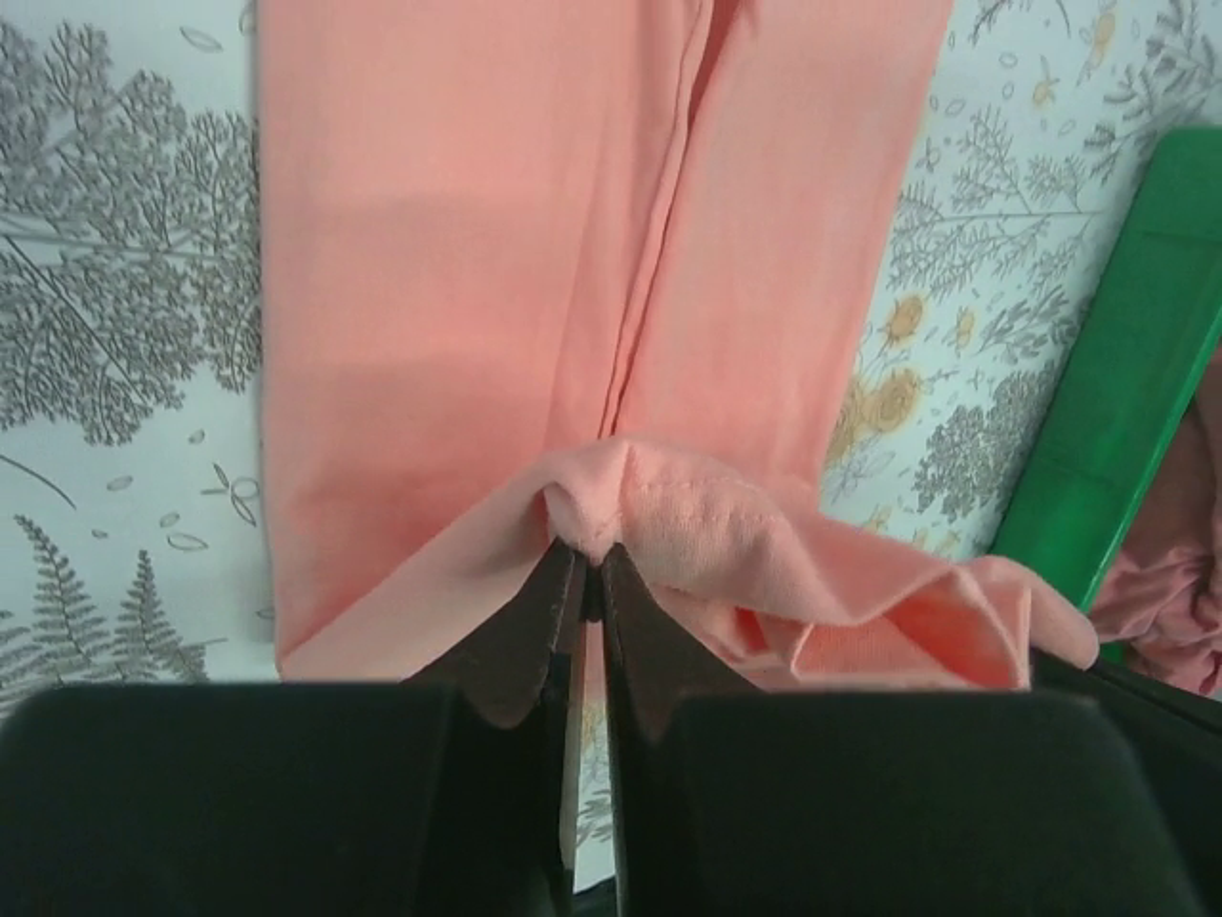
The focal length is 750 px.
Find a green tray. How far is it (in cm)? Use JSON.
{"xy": [1148, 339], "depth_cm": 36.2}
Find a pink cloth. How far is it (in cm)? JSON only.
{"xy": [1159, 597], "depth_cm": 40.4}
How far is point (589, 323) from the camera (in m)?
0.24
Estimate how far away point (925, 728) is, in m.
0.03
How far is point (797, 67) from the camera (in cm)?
24.2
